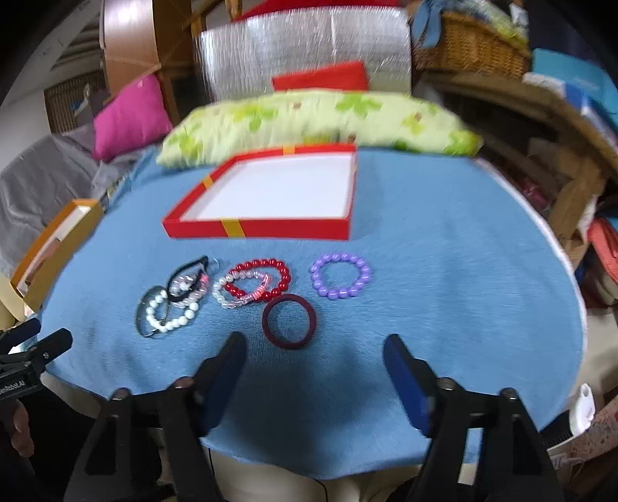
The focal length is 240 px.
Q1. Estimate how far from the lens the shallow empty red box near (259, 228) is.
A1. around 269 mm

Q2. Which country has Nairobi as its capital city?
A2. Nairobi is the capital city of Kenya.

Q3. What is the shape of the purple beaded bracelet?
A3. A round ring

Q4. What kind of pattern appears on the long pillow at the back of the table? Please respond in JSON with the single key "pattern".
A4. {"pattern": "floral"}

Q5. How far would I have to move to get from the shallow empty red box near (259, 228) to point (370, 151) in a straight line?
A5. around 345 mm

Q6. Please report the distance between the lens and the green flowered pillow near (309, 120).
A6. around 436 mm

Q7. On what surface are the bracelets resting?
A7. On the blue-covered table

